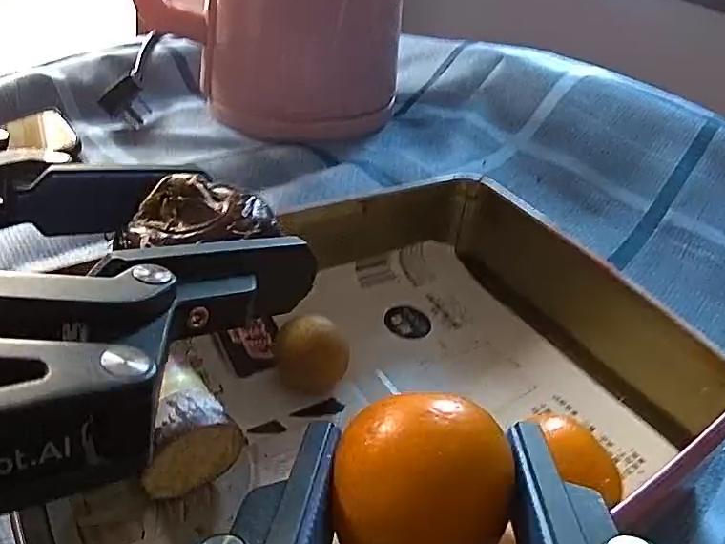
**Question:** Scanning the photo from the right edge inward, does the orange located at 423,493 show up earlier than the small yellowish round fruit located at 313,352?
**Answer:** yes

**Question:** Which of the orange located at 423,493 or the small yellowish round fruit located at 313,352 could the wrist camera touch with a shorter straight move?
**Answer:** the orange

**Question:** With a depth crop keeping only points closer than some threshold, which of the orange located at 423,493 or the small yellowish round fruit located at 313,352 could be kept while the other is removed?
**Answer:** the orange

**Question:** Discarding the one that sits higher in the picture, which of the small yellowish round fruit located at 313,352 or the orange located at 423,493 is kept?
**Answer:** the orange

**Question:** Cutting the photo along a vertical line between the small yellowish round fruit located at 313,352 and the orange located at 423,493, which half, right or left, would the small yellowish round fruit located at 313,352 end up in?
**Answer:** left

